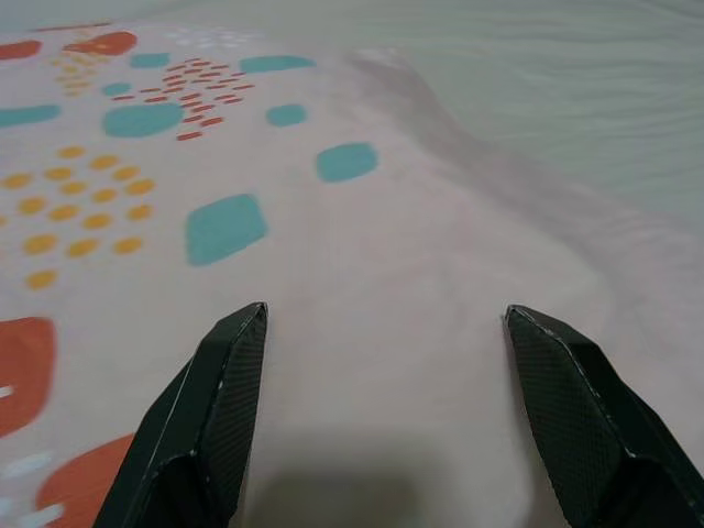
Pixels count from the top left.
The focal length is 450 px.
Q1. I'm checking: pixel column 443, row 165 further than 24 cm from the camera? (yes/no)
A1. no

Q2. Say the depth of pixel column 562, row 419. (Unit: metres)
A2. 0.08 m

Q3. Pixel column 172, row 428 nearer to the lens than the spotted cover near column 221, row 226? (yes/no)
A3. yes

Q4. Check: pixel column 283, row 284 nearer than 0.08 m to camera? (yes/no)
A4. no

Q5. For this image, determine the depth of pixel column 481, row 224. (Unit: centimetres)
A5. 14 cm

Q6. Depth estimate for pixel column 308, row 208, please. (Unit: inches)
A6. 6 in

